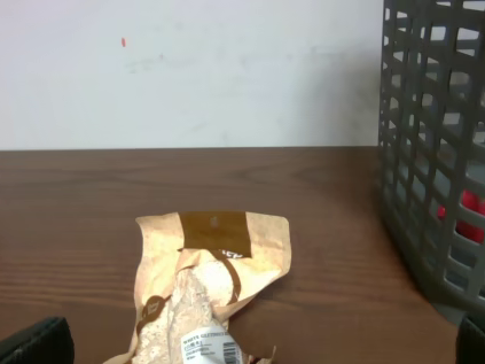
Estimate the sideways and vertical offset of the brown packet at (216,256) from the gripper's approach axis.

It's 28 millimeters left and 113 millimeters down in the gripper's frame.

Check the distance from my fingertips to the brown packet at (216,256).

238 millimeters in a straight line.

